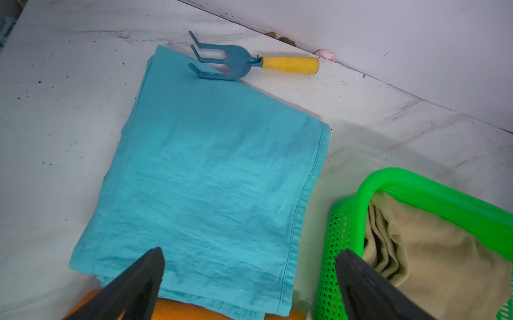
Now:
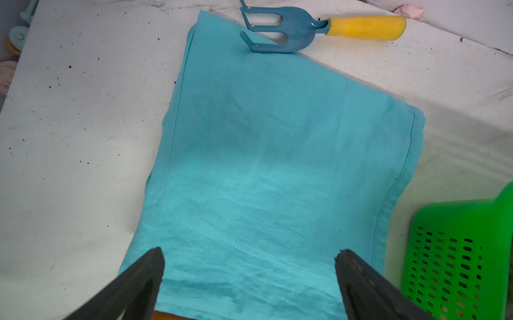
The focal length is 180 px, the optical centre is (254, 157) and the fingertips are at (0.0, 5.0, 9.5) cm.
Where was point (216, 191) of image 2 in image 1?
[165, 186]
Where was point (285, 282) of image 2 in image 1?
[220, 258]
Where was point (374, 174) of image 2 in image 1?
[292, 172]
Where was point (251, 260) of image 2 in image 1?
[192, 241]
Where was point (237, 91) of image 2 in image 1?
[186, 107]
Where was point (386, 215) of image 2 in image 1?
[302, 204]
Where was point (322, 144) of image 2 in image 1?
[253, 150]
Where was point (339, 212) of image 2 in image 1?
[266, 202]
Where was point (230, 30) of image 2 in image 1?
[183, 61]
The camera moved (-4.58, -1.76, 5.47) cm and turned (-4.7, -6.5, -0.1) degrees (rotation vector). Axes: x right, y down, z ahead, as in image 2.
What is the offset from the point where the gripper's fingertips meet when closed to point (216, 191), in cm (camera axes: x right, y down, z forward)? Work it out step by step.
In image 1: (165, 186)
Lens distortion: small
Without the rotation = (165, 186) rotated by (4.7, 6.5, 0.1) degrees = (190, 170)
Disparity in x = 190 - 216 = -26 px
Pixels from centre = 190 - 254 = -64 px
Depth = (focal length * move right - pixels from centre * move ahead) / disparity = (180 * (-4.58) - (-64) * 5.47) / (-26) = (-824.4 - (-350.08)) / (-26) = -474.32 / (-26) = 18.2 cm
Right of the camera: about -3.8 cm
Down from the camera: about 3.2 cm
From the fingertips = (right, down, depth) - fingertips = (-3.8, 3.2, 18.2) - (0.0, 5.0, 9.5) = (-3.8, -1.8, 8.7) cm
If I closed now, would that point be between the fingertips? no
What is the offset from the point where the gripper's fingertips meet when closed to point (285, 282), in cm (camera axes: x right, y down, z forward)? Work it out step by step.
In image 1: (220, 258)
Lens distortion: small
Without the rotation = (220, 258) rotated by (4.7, 6.5, 0.1) degrees = (242, 238)
Disparity in y = 238 - 282 = -44 px
Pixels from centre = 238 - 157 = 81 px
Depth = (focal length * move down - pixels from centre * move ahead) / disparity = (180 * (-1.76) - 81 * 5.47) / (-44) = (-316.8 - 443.07) / (-44) = -759.87 / (-44) = 17.3 cm
Right of the camera: about 3.0 cm
Down from the camera: about 11.3 cm
From the fingertips = (right, down, depth) - fingertips = (3.0, 11.3, 17.3) - (0.0, 5.0, 9.5) = (3.0, 6.3, 7.8) cm
If I closed now, would that point be between the fingertips? no
